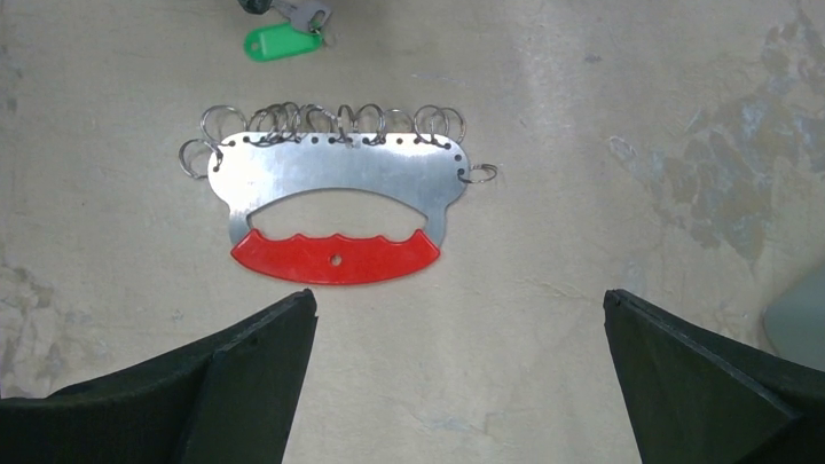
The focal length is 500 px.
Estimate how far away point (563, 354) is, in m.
0.29
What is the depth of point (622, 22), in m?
0.32
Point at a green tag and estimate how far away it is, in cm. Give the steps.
Location: (273, 42)
Endpoints: (245, 48), (313, 34)
Size in pixels = √((313 − 245)² + (48 − 34)²) = 69 px
Real size ≈ 4.3 cm
Depth = focal length × real size / size in pixels = 500 × 4.3 / 69 = 31.2 cm
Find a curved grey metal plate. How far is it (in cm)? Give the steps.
Location: (405, 168)
Endpoints: (212, 187), (463, 190)
Size in pixels = √((463 − 212)² + (190 − 187)²) = 251 px
Real size ≈ 14.8 cm
Depth = focal length × real size / size in pixels = 500 × 14.8 / 251 = 29.5 cm
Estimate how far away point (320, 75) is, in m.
0.31
